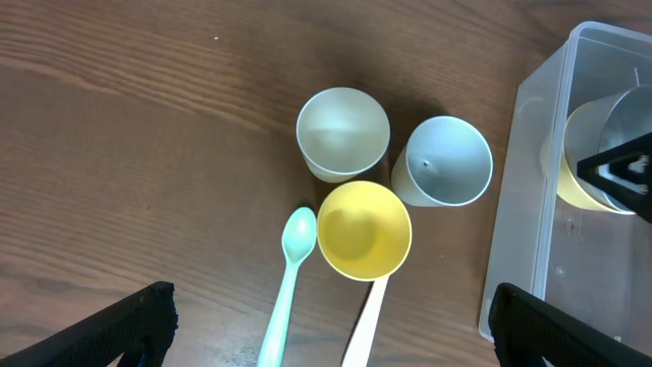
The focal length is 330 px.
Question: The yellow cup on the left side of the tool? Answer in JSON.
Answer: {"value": false}

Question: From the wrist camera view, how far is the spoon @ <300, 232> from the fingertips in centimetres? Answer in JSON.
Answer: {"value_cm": 23.4}

